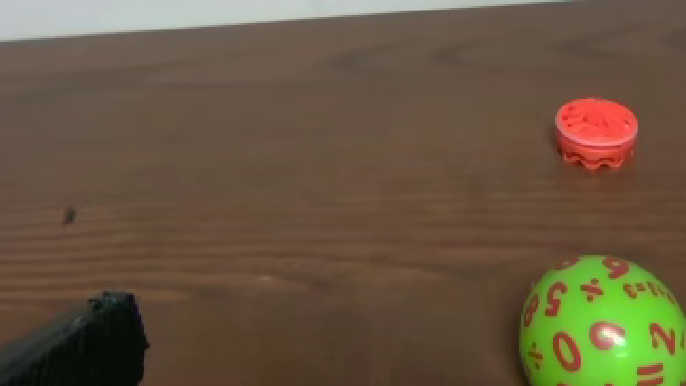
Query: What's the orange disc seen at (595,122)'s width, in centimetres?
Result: 4.8cm
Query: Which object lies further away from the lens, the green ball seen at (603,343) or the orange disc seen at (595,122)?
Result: the orange disc
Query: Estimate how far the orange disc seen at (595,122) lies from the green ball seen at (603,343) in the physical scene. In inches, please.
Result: 7.8in
